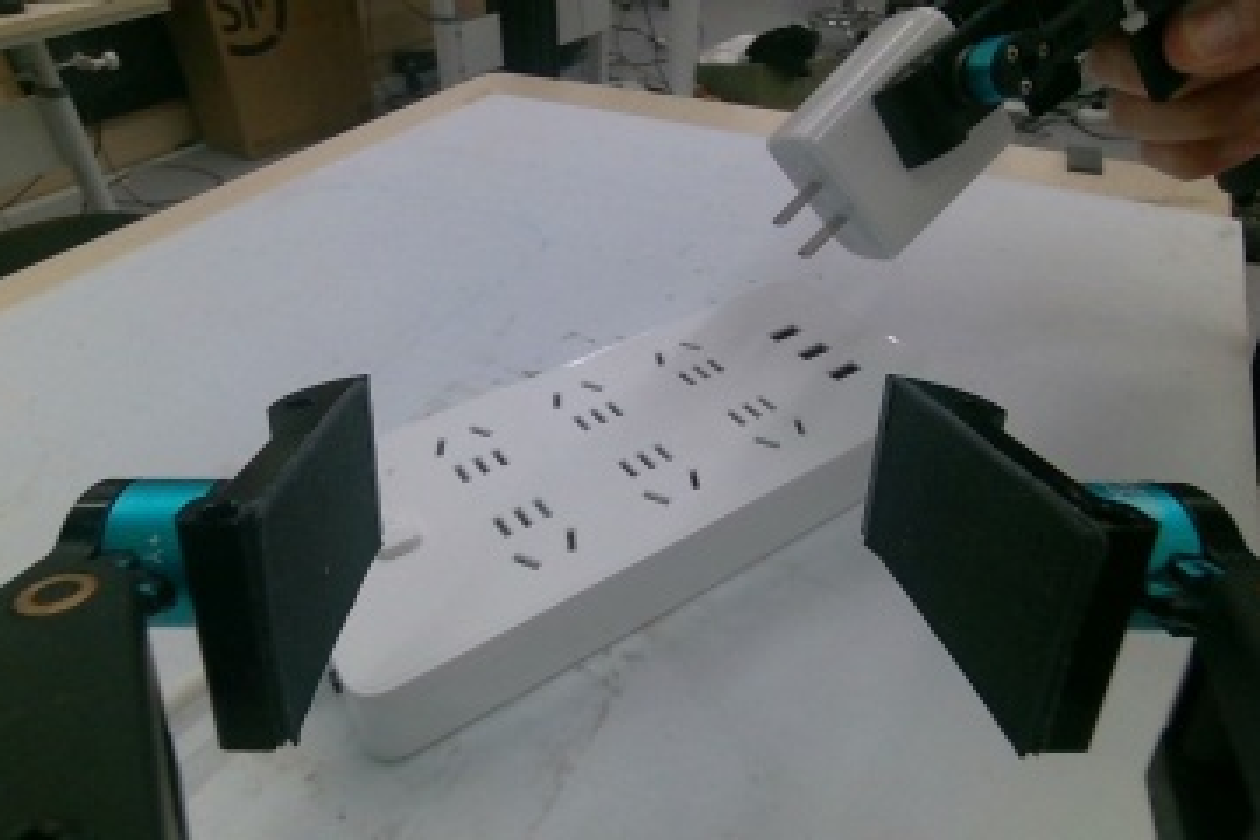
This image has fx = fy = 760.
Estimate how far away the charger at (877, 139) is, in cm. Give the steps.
True span ~ 4.8 cm
Edges: (822, 84), (943, 205)
Apparent span = sqrt((943 - 822)**2 + (205 - 84)**2) = 171 px
Depth = focal length * true span / apparent span = 760 * 4.8 / 171 = 21.3 cm
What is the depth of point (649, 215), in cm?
42.8
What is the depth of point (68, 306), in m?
0.38
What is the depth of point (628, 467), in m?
0.23
